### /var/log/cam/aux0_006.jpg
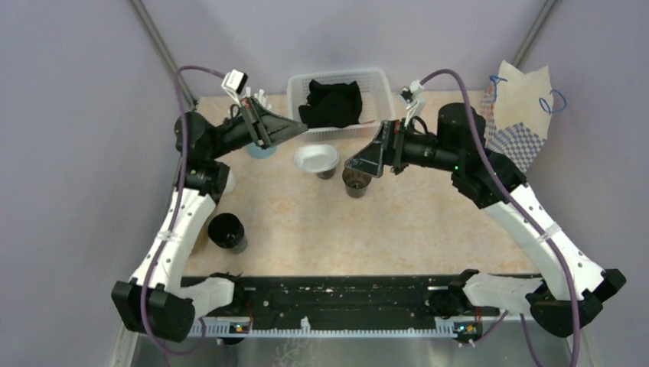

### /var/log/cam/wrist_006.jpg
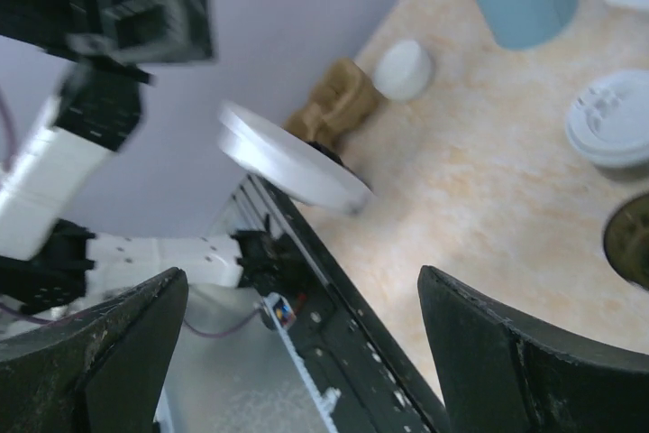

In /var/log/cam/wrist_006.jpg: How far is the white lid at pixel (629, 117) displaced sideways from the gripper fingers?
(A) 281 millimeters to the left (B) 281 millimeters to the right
B
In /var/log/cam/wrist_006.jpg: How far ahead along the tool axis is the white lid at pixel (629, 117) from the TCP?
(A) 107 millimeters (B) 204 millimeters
B
